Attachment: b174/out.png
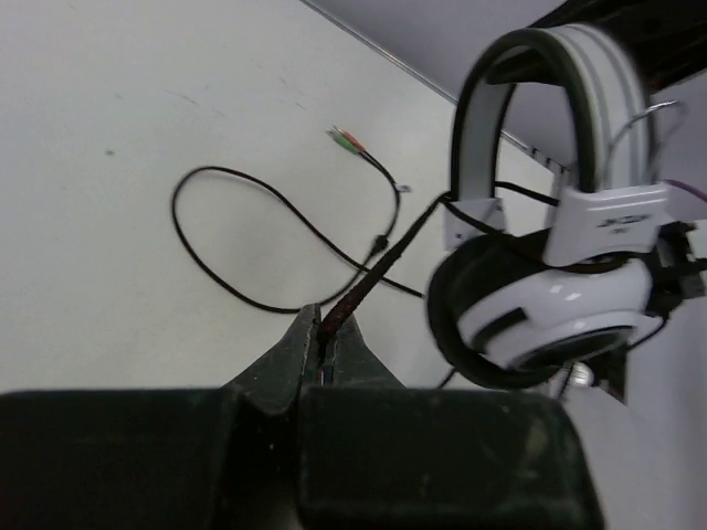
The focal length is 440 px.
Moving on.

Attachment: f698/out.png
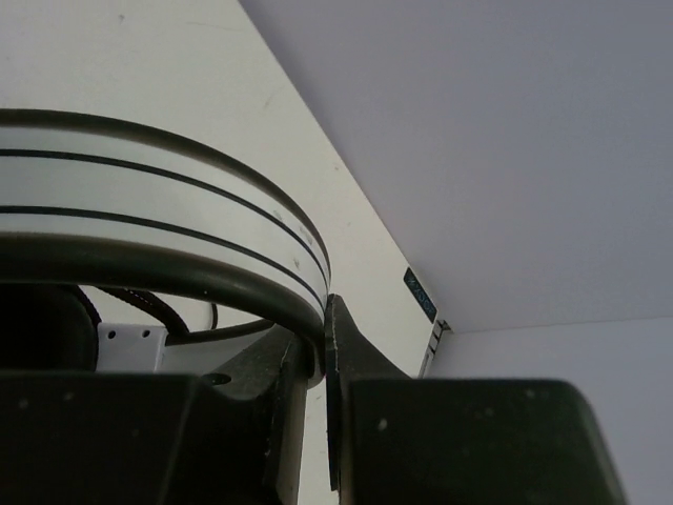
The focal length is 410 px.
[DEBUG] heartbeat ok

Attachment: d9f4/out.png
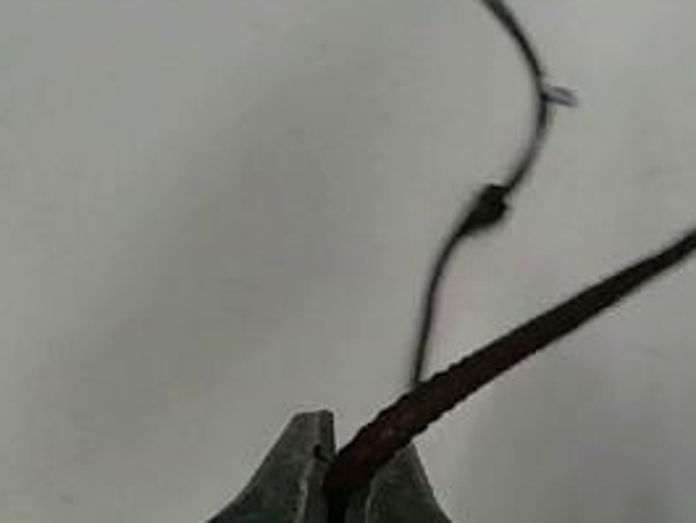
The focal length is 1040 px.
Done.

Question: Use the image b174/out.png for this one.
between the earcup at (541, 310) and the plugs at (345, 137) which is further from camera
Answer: the plugs

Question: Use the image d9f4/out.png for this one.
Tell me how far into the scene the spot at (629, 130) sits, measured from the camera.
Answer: 54.8 cm

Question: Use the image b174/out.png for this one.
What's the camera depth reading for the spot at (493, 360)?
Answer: 24.6 cm

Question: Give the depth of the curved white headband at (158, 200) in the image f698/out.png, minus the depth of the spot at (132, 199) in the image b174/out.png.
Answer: -32.2 cm

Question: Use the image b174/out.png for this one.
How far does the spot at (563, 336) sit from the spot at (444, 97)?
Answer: 56.9 cm

